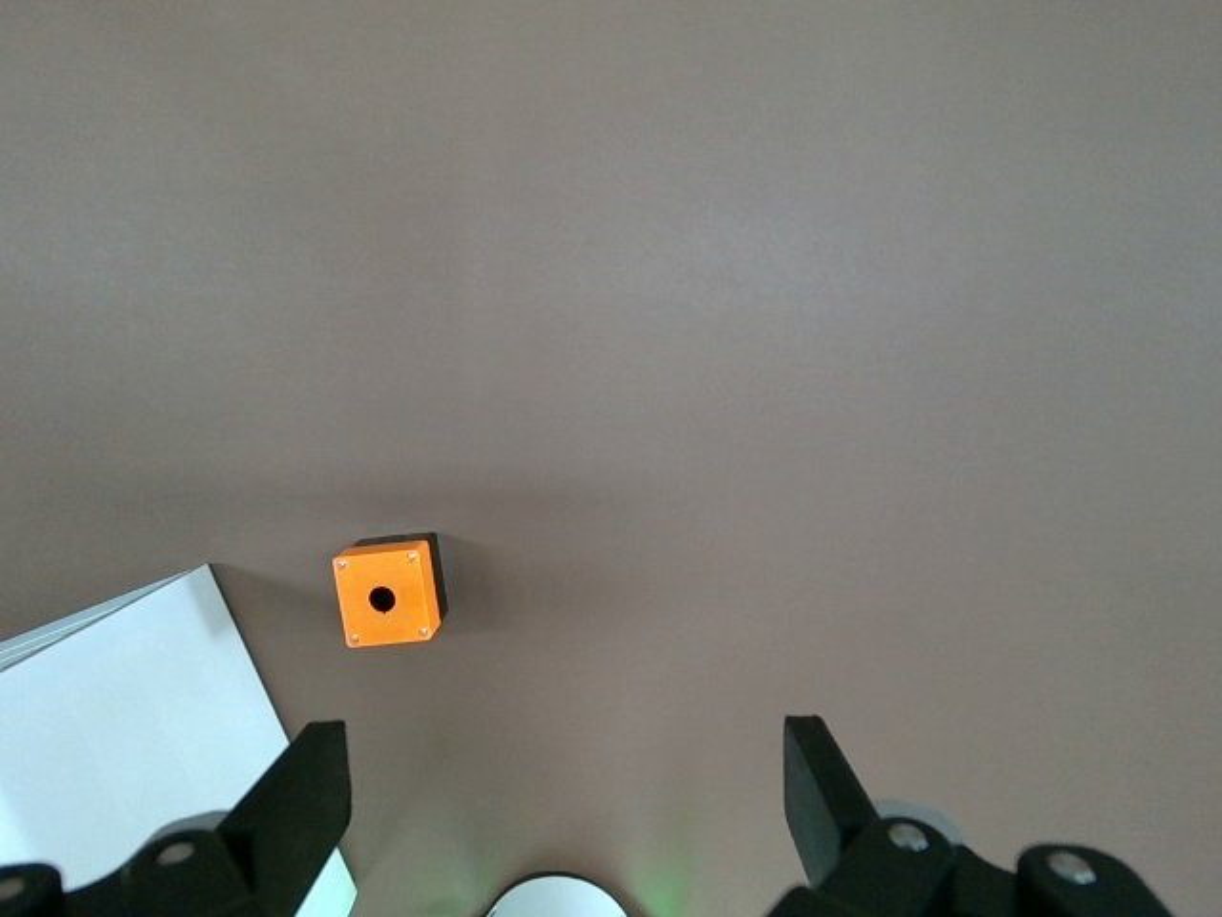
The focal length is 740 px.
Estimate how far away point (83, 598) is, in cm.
66.9
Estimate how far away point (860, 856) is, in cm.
10.3
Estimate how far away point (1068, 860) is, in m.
0.095
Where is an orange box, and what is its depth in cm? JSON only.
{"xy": [388, 577], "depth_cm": 59.9}
